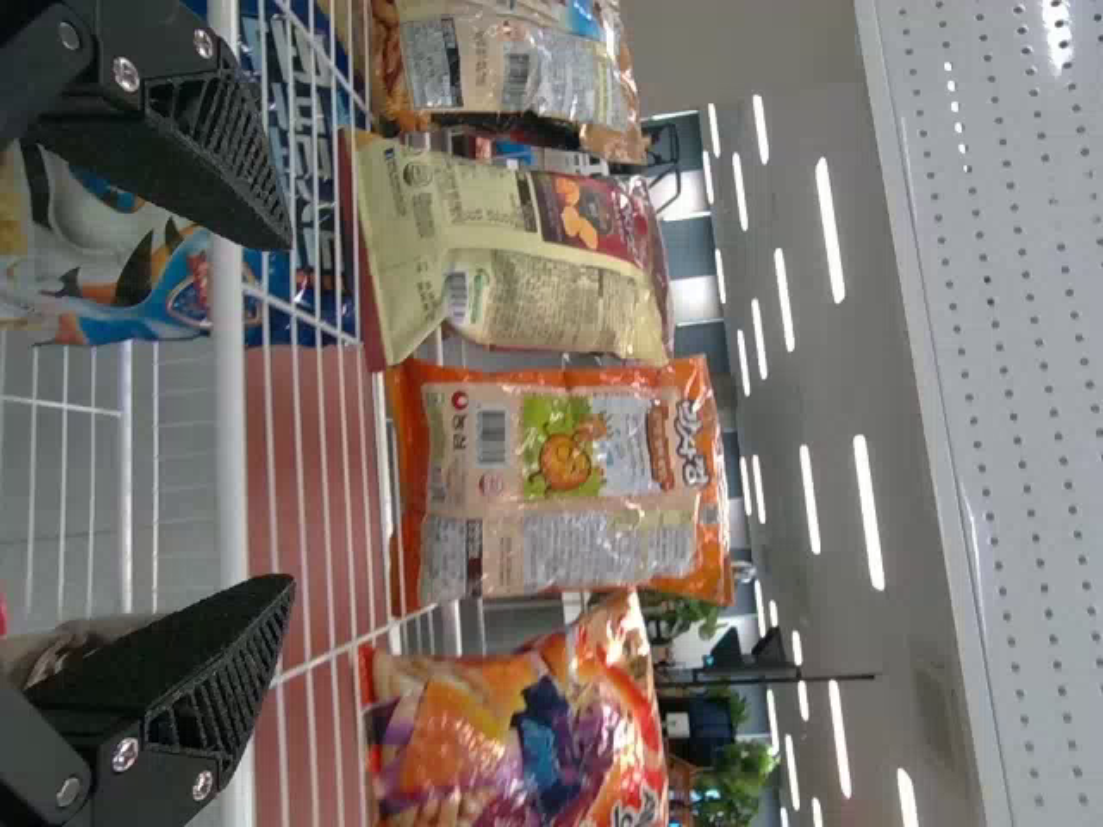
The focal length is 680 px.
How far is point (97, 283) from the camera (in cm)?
42.7
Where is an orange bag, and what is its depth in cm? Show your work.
Position in the image: (554, 481)
Opposite edges: (403, 486), (725, 478)
Apparent size = sqrt((725 - 403)**2 + (486 - 478)**2) = 322 px
Physical size ~ 21.1 cm
Distance = focal length * physical size / apparent size = 680 * 21.1 / 322 = 44.6 cm
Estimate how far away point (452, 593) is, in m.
0.41
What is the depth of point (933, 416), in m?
0.46
